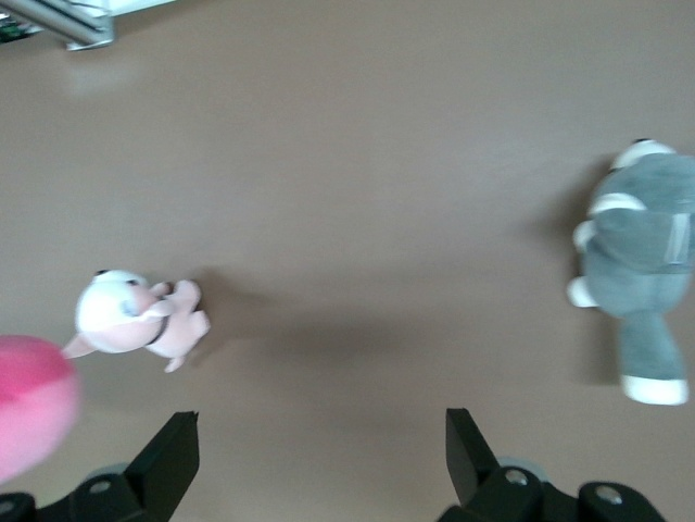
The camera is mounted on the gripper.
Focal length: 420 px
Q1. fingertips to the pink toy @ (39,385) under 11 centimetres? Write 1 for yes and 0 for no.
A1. 0

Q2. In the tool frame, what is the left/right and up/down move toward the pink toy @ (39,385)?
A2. left 20.8 centimetres, then down 4.2 centimetres

